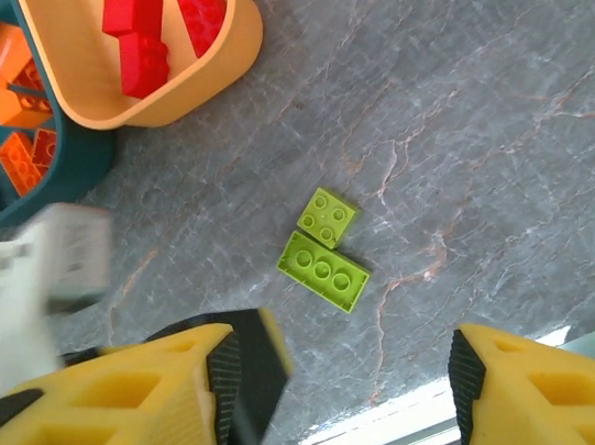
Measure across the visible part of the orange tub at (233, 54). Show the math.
Actual size ≈ 17.9 cm
Opposite edges: (28, 25), (263, 25)
Size in pixels = 263 − 28 = 235 px
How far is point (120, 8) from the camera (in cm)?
33.6
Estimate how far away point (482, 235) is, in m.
0.28
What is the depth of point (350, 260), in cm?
30.3
